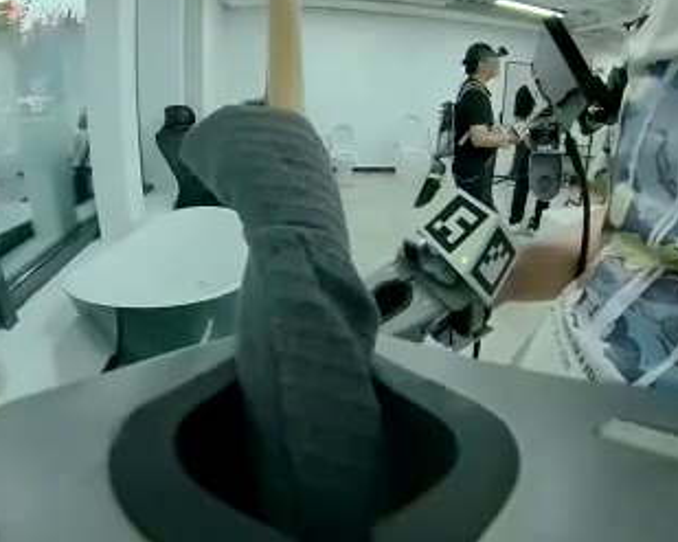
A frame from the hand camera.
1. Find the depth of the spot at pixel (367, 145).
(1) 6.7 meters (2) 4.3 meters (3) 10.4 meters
2
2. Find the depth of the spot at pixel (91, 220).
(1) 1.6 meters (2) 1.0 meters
1
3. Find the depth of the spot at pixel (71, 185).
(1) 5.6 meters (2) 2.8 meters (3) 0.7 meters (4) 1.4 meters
4
